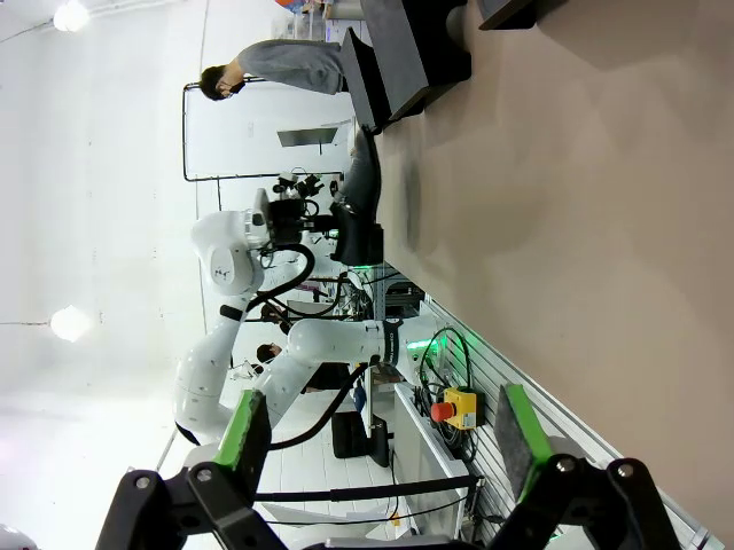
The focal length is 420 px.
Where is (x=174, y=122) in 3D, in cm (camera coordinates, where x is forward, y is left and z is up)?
(469.4, 250.0, 209.0)

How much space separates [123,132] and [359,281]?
4.282 metres

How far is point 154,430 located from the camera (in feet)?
11.826

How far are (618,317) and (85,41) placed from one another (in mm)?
6503

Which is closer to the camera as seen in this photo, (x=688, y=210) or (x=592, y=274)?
(x=688, y=210)

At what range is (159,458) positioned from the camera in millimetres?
3195

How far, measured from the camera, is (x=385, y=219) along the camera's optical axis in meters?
1.068

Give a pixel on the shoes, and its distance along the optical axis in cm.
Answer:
[361, 188], 75.4 cm

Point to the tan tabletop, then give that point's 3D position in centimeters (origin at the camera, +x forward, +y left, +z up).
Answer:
[574,229], at (31.2, -16.9, 4.4)

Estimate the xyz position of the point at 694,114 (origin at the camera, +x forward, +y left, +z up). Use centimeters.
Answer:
(17.2, -18.9, 9.8)

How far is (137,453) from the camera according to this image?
318.9cm

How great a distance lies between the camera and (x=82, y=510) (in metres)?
2.298

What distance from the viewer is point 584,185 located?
11.52 inches

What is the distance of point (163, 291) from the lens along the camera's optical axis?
193.52 inches

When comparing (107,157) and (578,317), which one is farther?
(107,157)

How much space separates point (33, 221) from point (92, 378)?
2.238 meters

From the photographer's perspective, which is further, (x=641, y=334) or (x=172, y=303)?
(x=172, y=303)

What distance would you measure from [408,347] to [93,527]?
289.3 cm

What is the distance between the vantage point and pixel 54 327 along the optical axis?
4428 mm
